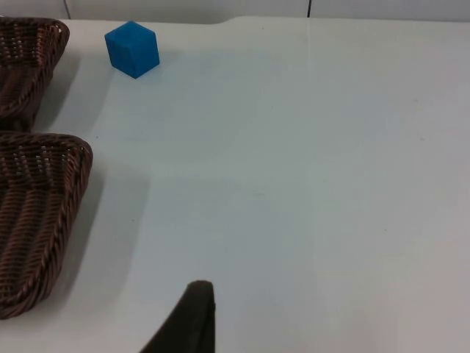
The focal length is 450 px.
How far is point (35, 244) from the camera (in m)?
0.439
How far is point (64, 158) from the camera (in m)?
0.458
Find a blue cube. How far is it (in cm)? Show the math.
Pixel: (131, 48)
Edge pixels: (110, 61), (156, 37)
Apparent span = √((156 − 110)² + (61 − 37)²) = 52 px
True span ≈ 7.3 cm
Distance = focal length × true span / apparent span = 450 × 7.3 / 52 = 63.2 cm
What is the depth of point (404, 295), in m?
0.417
